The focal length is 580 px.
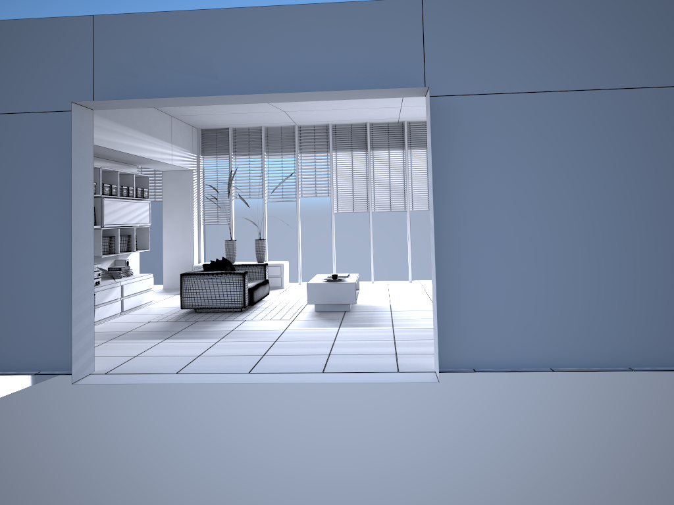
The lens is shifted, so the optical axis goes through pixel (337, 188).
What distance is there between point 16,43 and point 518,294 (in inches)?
188

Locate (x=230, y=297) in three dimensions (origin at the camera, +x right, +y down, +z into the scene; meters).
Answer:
(-1.42, 1.46, 7.73)

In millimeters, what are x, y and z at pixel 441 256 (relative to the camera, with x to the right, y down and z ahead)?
(853, 559, 4715)

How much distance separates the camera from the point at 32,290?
4.96m

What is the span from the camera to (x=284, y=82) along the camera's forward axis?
4.88 meters

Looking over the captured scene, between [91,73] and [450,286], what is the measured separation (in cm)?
355

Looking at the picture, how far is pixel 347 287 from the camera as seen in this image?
25.0ft

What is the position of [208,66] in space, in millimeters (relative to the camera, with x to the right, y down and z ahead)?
(-1090, -1034, 4941)

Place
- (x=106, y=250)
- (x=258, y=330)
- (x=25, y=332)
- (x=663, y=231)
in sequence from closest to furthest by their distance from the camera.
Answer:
(x=663, y=231) → (x=25, y=332) → (x=258, y=330) → (x=106, y=250)

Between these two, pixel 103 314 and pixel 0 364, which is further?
pixel 103 314

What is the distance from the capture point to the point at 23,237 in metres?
4.99

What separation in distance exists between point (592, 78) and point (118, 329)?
18.6ft

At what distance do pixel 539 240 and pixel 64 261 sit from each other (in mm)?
3963

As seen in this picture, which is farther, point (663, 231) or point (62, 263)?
point (62, 263)

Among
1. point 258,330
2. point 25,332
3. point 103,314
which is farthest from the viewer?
point 103,314

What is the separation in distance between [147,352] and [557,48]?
180 inches

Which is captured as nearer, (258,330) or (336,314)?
(258,330)

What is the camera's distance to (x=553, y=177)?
4679 mm

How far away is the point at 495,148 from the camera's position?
15.5ft

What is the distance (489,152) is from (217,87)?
2.33m

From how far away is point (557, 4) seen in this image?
4748 mm

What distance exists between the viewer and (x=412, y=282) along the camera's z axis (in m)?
10.9

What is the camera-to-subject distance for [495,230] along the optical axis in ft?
15.4
